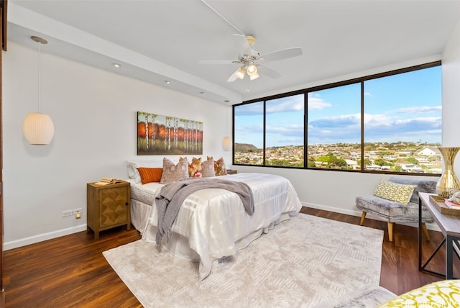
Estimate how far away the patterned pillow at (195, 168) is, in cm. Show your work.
Edges: (194, 157), (194, 177)
True size: about 38.1 cm
Apparent size = 177 - 157 = 20 px
Focal length: about 200 px
Depth = focal length * true size / apparent size = 200 * 38.1 / 20 = 381.0 cm
